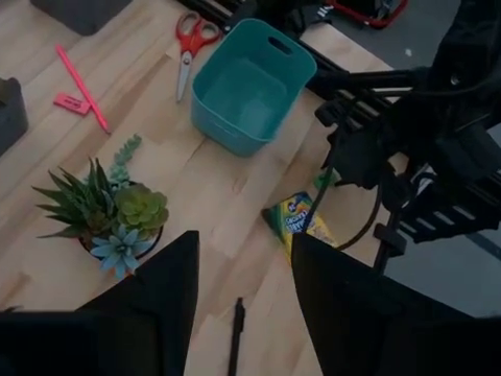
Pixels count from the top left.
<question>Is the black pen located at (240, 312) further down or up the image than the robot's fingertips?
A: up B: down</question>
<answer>B</answer>
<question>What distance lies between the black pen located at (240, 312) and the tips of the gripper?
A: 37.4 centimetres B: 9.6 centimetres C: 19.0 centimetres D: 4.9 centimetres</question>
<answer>A</answer>
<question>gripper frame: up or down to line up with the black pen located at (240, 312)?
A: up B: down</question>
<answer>B</answer>
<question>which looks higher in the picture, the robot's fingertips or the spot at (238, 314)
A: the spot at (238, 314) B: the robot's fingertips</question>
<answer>B</answer>
